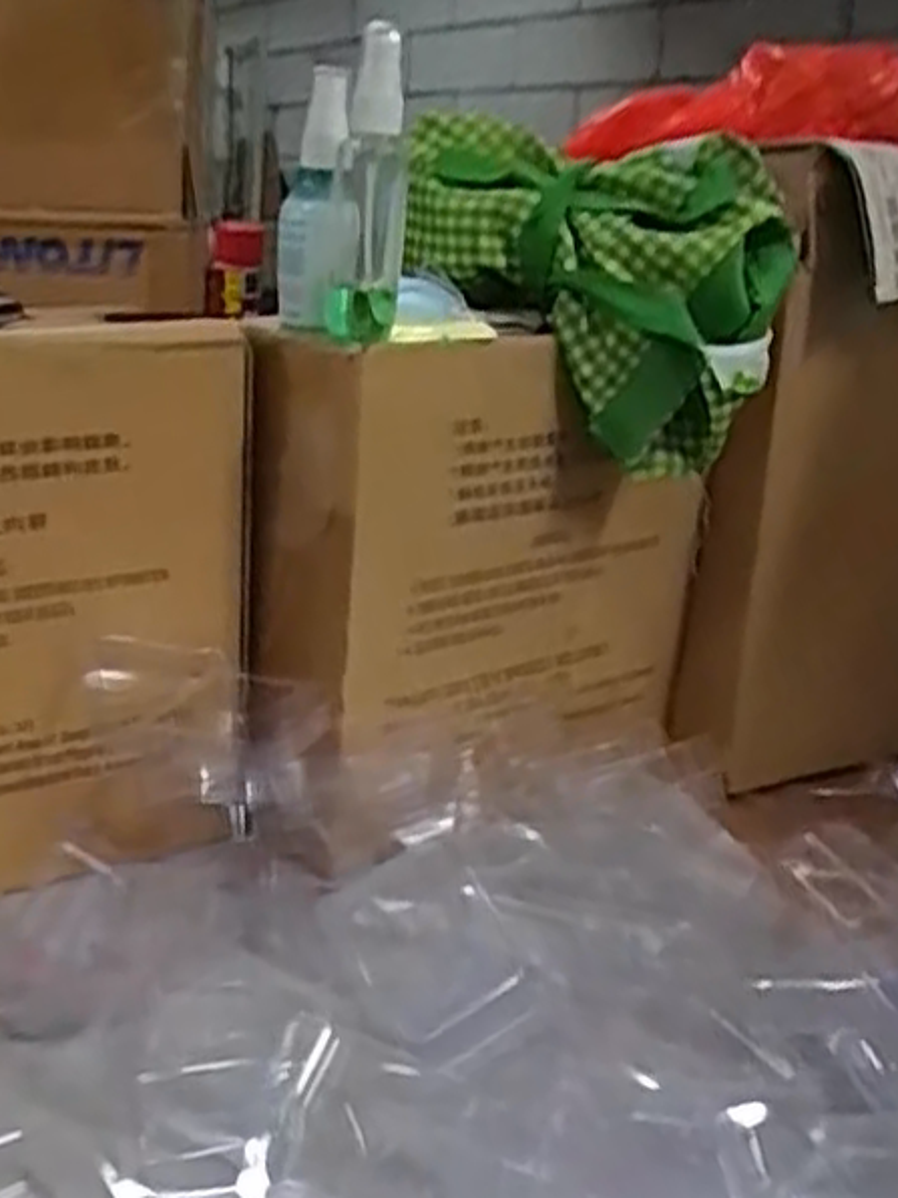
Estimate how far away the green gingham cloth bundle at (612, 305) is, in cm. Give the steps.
Edges: (403, 261), (796, 261)
Actual size ~ 20.9 cm
Size in the image = 796 - 403 = 393 px
Focal length ~ 1260 px
Distance from the camera = focal length * actual size / size in the image = 1260 * 20.9 / 393 = 67.0 cm
